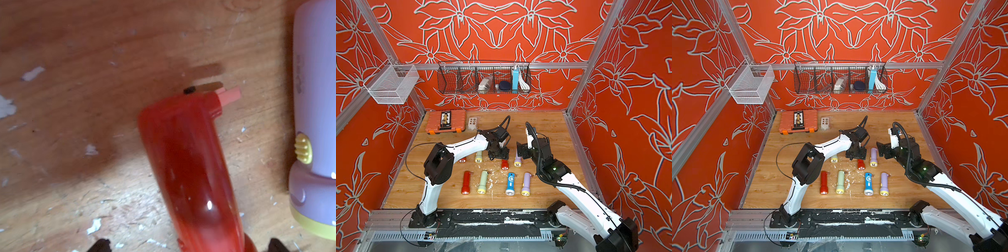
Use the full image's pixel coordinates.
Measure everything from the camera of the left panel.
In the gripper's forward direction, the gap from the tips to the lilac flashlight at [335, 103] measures 44 mm.
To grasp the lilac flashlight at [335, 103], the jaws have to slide right.
